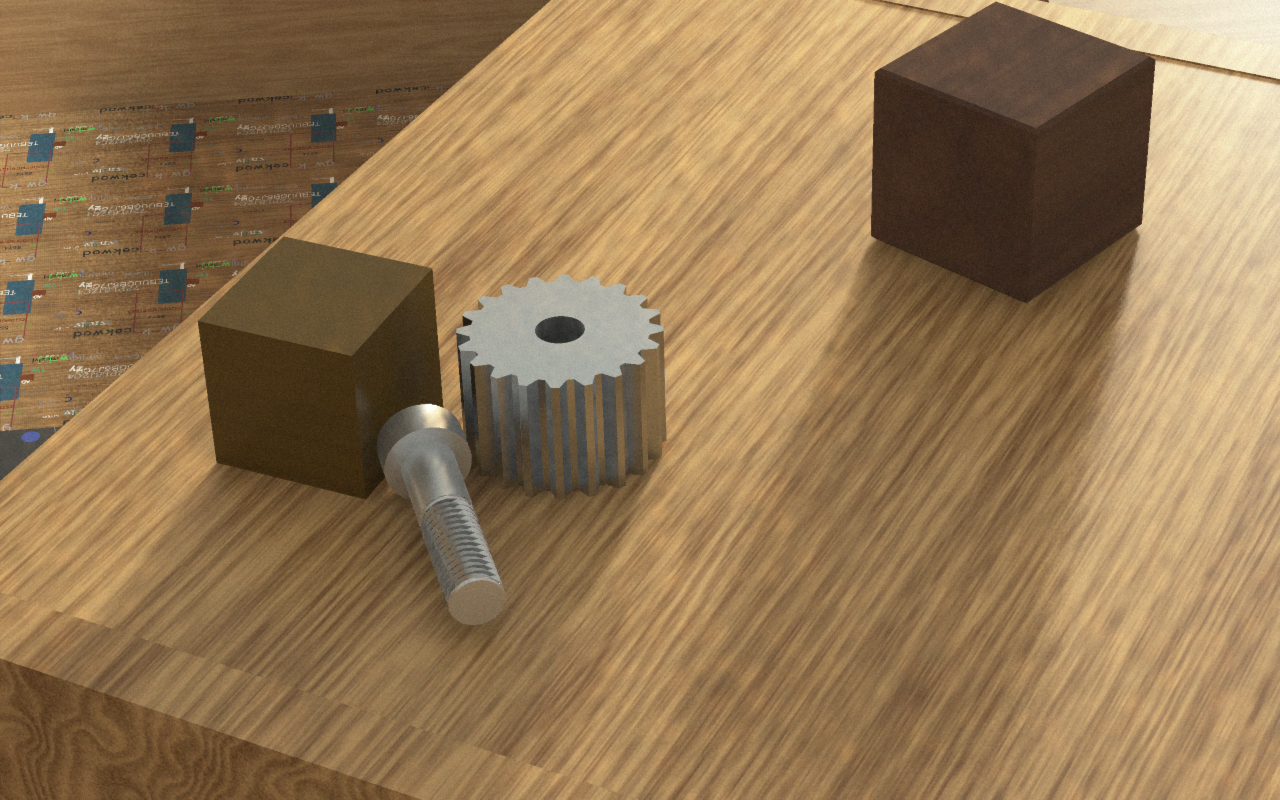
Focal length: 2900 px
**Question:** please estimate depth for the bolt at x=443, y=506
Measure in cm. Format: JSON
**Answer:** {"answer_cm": 48.7}

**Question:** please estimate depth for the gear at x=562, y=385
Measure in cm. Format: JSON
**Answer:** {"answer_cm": 49.6}

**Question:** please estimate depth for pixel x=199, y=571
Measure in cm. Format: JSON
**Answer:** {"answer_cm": 49.4}

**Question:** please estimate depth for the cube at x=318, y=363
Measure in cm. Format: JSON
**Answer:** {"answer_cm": 49.7}

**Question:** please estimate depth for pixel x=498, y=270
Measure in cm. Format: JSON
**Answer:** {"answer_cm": 57.2}

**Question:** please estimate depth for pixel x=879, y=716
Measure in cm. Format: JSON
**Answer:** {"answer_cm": 45.9}

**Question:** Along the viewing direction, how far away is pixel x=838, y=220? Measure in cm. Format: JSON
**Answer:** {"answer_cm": 58.4}

